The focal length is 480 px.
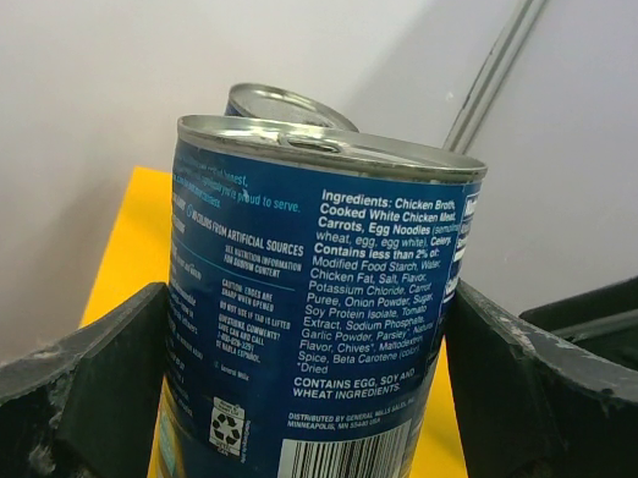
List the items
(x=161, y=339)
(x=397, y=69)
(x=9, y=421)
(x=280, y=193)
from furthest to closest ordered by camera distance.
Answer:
(x=397, y=69) > (x=161, y=339) > (x=280, y=193) > (x=9, y=421)

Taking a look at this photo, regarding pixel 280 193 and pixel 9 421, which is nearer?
pixel 9 421

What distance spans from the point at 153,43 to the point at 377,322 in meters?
0.348

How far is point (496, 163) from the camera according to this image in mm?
731

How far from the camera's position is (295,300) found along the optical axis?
10.0 cm

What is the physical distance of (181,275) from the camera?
0.113 m

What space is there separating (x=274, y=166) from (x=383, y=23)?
478mm

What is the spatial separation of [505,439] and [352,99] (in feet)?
1.618

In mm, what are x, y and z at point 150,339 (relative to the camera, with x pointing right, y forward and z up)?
(-43, 123, -26)

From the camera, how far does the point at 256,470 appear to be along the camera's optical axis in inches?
4.39

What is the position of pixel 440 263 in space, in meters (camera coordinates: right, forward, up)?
(0.028, 0.110, -0.006)

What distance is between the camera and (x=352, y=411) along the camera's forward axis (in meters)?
0.110

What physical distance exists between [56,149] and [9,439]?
35.6 cm

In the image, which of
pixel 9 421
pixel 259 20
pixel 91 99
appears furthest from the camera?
pixel 259 20

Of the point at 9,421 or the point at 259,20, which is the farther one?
the point at 259,20

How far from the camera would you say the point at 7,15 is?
30.4 centimetres

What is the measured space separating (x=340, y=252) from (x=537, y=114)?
2.214ft

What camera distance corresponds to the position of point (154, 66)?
381 millimetres

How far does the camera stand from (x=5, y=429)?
0.067 m

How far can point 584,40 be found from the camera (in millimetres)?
611

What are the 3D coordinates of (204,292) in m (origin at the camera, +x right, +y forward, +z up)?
(-0.026, 0.107, -0.012)

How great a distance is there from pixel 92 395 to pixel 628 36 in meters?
0.700

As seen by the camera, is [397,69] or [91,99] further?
[397,69]
